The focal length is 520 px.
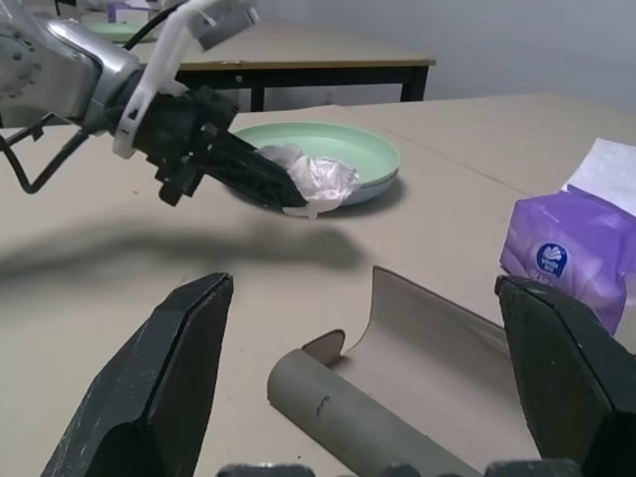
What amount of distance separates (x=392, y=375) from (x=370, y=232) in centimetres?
19.0

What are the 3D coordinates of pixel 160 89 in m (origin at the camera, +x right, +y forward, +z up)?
(-0.095, 0.313, 0.091)

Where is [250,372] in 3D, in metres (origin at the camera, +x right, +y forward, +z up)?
(-0.037, 0.283, -0.073)

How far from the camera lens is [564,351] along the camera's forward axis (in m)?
0.09

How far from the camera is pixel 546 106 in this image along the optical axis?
1067 millimetres

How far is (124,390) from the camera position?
8.1 centimetres

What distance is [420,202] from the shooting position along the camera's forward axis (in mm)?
526

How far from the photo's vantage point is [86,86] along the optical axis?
30.8 cm

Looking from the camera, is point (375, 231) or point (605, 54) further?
point (605, 54)

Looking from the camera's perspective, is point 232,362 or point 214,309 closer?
point 214,309

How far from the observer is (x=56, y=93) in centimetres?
30.1

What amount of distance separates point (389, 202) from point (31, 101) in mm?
327

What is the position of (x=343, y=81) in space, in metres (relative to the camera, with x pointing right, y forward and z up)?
(0.070, 1.426, 0.433)

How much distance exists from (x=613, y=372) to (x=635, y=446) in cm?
1.2

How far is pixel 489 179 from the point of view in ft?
2.01

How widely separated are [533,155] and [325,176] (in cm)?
47.1

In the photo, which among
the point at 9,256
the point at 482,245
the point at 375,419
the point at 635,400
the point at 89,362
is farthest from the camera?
the point at 482,245

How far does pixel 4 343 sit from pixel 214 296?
0.23 metres

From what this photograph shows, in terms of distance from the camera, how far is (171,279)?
355 mm

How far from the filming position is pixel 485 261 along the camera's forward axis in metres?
0.43

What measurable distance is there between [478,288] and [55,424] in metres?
0.29

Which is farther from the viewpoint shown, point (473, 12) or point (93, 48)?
point (473, 12)

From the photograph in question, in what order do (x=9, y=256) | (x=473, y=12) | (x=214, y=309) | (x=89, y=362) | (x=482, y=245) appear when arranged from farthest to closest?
1. (x=473, y=12)
2. (x=482, y=245)
3. (x=9, y=256)
4. (x=89, y=362)
5. (x=214, y=309)
